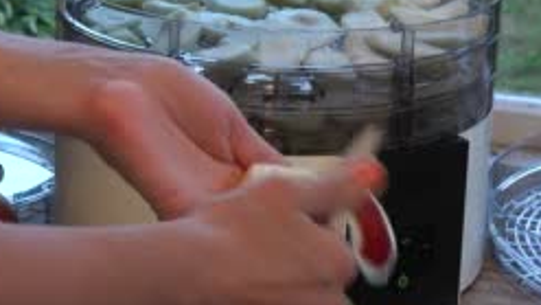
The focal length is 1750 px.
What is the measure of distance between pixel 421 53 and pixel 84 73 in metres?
0.40

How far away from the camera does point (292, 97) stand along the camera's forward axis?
1388mm

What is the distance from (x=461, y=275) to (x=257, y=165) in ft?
1.60

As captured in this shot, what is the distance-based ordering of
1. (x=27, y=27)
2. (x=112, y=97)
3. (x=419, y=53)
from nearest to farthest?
(x=112, y=97) → (x=419, y=53) → (x=27, y=27)

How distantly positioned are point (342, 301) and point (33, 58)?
0.29 metres

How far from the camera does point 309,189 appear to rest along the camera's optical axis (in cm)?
94

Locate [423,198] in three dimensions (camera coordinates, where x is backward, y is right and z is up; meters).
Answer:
(-1.45, 0.13, -0.04)

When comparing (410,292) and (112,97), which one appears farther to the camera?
(410,292)

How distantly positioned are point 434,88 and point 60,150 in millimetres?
316

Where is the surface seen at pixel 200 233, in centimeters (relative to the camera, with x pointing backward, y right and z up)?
(-88, -4, -4)

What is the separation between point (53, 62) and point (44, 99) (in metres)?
0.03

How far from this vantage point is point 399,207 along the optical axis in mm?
1433

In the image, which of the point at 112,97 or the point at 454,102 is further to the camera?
the point at 454,102

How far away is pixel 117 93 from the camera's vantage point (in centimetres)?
108

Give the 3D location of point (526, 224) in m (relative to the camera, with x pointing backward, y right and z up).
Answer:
(-1.64, 0.24, -0.07)

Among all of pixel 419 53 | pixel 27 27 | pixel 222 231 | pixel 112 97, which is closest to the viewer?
pixel 222 231

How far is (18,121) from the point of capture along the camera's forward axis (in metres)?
1.11

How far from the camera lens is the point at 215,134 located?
45.3 inches

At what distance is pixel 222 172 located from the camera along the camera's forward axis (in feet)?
3.74

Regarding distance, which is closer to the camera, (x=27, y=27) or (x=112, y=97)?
(x=112, y=97)

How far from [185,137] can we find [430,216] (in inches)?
14.8

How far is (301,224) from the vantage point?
92cm

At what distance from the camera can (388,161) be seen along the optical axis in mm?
1408
